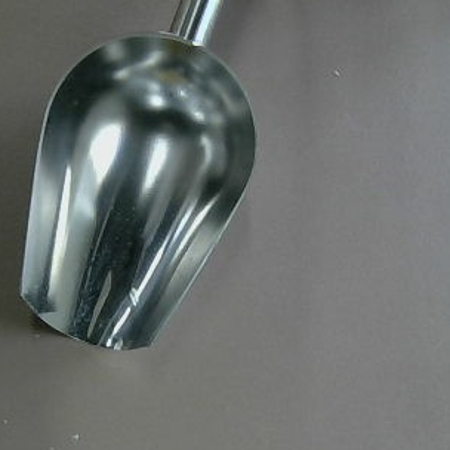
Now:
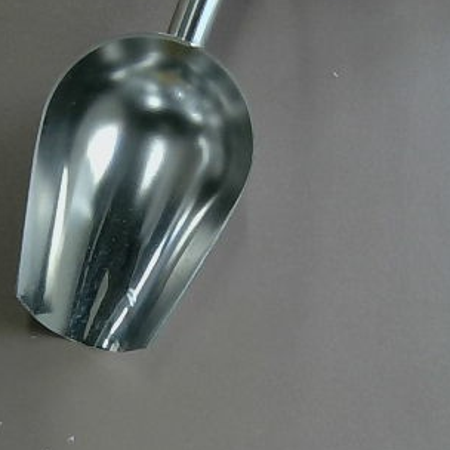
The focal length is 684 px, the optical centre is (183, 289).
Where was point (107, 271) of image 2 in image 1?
[110, 270]
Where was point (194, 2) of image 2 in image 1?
[196, 1]
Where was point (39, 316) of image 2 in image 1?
[43, 314]
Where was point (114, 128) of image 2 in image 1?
[117, 127]
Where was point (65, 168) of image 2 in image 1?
[68, 167]
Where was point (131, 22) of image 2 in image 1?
[133, 22]
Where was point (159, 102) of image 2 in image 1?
[161, 101]
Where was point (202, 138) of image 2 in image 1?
[204, 137]
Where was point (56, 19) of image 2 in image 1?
[59, 19]
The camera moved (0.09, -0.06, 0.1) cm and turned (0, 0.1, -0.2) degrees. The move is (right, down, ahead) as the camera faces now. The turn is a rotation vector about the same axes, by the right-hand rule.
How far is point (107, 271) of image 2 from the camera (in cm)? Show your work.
Same point in image 1: (110, 270)
Lens distortion: small
Corrected for the turn = (110, 270) rotated by (0, -0.1, 0.2) degrees = (109, 270)
Shift in x = 109 - 107 = 2 px, too small to triangulate
Depth ≈ 32.5 cm
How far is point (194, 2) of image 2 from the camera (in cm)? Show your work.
Same point in image 1: (196, 1)
Lens distortion: small
Corrected for the turn = (196, 1) rotated by (0, -0.1, 0.2) degrees = (196, 1)
Shift in x = 196 - 194 = 2 px, too small to triangulate
Depth ≈ 30.3 cm
